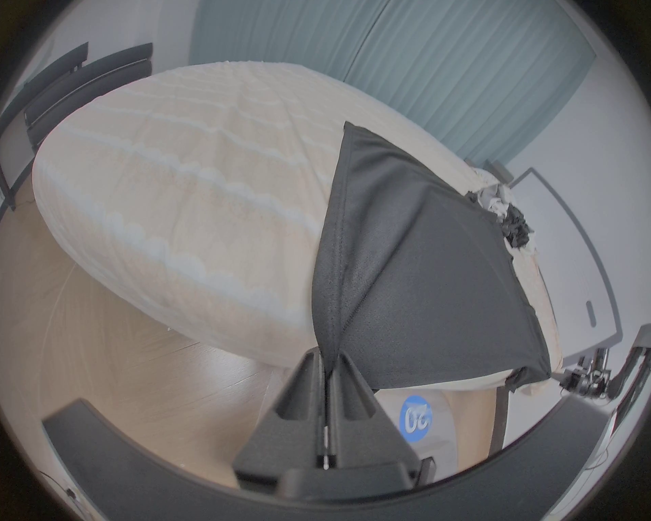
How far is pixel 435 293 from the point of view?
0.162 m

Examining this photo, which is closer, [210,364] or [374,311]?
[374,311]

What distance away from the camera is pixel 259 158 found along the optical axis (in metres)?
0.165

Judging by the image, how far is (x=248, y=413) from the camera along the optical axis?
34.4 cm

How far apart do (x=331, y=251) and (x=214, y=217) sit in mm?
92

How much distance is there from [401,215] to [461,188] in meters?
0.511

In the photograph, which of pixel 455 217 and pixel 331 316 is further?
pixel 455 217

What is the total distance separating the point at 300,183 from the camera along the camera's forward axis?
16.8 cm

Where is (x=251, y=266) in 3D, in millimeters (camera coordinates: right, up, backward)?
(-49, -4, -113)

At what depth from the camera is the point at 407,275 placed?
0.159 metres

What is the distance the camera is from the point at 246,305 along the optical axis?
108 millimetres

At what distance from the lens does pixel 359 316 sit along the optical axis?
0.420 ft

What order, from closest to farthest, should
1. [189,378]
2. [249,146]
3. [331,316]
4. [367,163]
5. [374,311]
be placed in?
[331,316]
[374,311]
[249,146]
[367,163]
[189,378]

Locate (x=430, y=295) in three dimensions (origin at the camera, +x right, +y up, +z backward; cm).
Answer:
(10.4, -3.4, -15.9)

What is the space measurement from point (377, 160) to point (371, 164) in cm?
2.4

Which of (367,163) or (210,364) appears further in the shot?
(210,364)

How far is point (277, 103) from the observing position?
255 mm

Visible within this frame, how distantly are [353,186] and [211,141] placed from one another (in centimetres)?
16.5

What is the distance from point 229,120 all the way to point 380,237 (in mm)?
247

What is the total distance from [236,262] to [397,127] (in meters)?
0.744

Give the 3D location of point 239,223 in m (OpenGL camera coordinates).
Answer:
(-0.064, 0.028, -0.122)

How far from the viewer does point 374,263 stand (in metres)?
0.148

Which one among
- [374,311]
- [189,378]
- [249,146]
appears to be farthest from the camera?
[189,378]
